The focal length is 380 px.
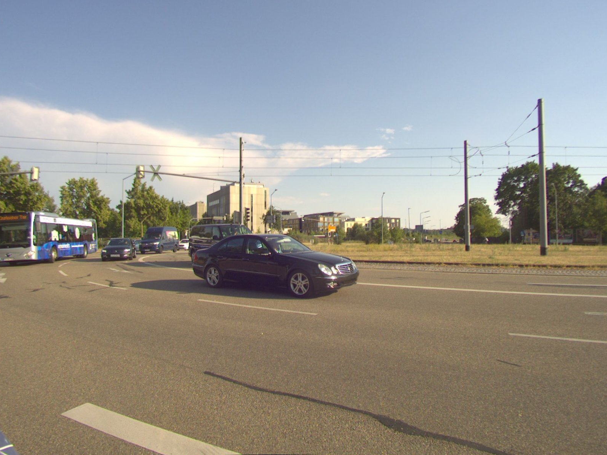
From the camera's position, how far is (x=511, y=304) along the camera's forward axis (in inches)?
315

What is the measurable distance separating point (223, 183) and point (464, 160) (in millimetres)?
19179

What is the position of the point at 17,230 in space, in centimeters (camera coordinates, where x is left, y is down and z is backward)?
(1621, 17, -2027)

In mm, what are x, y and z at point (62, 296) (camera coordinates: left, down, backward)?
(6261, 1747, -9399)

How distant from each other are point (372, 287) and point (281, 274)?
311cm

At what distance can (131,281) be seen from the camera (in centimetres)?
1258

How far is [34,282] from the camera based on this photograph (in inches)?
501

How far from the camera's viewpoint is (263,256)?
1068 centimetres

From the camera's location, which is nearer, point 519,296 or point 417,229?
point 519,296

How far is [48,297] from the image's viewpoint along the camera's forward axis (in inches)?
360

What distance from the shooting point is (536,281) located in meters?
11.9

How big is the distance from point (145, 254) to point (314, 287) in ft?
97.5

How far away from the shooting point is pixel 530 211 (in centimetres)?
7888

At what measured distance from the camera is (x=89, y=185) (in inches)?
1789

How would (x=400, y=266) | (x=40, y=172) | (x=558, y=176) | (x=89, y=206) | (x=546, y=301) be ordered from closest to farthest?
(x=546, y=301) < (x=400, y=266) < (x=40, y=172) < (x=89, y=206) < (x=558, y=176)

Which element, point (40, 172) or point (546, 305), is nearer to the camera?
point (546, 305)

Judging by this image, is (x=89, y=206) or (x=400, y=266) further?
(x=89, y=206)

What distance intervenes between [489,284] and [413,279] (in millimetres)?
2199

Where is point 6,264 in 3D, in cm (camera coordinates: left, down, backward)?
(1643, 200, -1975)

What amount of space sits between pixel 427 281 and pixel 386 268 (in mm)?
3996

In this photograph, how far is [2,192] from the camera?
108 ft

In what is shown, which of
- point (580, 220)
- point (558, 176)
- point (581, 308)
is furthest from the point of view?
point (558, 176)

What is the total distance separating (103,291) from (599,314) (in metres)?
11.3
